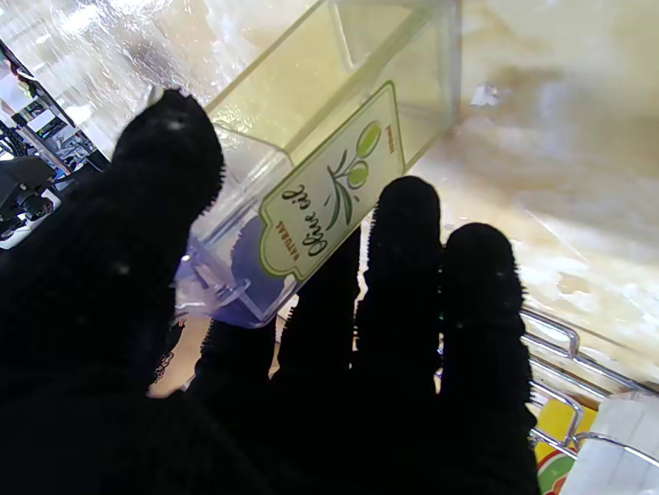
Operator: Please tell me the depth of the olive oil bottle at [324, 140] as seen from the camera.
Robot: 0.102 metres.
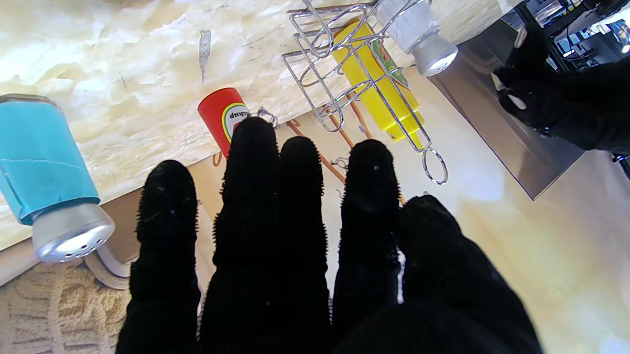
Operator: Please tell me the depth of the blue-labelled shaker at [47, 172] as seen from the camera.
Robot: 0.142 metres.
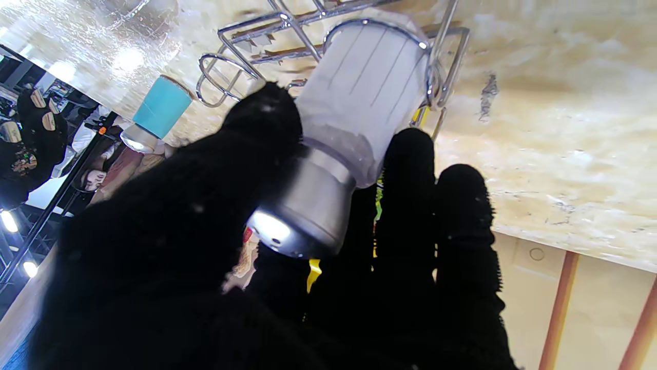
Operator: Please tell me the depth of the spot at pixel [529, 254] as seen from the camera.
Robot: 0.319 metres.
